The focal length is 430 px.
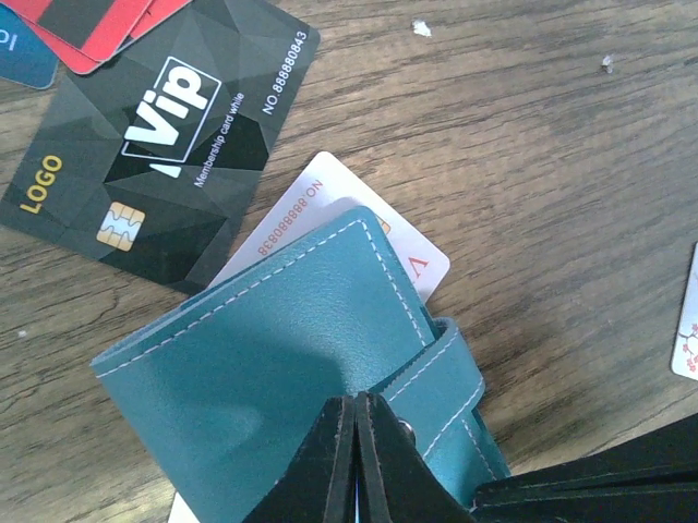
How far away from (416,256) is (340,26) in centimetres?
7.4

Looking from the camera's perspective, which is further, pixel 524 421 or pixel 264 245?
pixel 524 421

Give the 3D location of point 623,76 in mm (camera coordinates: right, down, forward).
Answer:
(102, -71, 159)

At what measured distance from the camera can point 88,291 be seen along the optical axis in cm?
10.8

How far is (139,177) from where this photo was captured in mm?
112

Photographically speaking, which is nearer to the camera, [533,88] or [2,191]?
[2,191]

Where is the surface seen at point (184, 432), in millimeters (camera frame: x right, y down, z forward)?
(-35, 35, 88)

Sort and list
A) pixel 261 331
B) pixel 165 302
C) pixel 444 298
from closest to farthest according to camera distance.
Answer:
pixel 261 331 < pixel 165 302 < pixel 444 298

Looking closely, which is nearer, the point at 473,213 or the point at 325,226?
the point at 325,226

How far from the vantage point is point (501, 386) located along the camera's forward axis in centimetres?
14.2

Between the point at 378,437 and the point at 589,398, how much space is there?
116 mm

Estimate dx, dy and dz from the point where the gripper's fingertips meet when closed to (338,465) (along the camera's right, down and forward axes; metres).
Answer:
(-0.003, -0.005, -0.031)

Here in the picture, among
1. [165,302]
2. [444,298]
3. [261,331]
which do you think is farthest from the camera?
[444,298]

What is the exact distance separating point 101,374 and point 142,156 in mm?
57

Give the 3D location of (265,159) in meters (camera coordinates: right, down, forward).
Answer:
(-0.025, -0.030, 0.121)

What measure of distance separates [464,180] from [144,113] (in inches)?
3.78

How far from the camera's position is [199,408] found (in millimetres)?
88

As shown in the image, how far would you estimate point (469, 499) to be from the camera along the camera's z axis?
117mm

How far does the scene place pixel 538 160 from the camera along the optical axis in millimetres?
148

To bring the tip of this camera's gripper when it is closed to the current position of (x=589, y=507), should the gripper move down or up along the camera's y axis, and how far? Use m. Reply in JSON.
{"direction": "down", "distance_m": 0.020}

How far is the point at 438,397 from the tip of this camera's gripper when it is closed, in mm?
24

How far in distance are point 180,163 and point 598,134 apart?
144mm

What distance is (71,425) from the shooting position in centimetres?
10.6

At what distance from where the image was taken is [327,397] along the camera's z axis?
0.098m

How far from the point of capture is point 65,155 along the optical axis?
0.107 m

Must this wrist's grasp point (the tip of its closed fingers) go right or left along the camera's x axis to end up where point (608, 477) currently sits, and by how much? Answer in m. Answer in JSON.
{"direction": "right", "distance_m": 0.059}

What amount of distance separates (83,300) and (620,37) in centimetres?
20.1
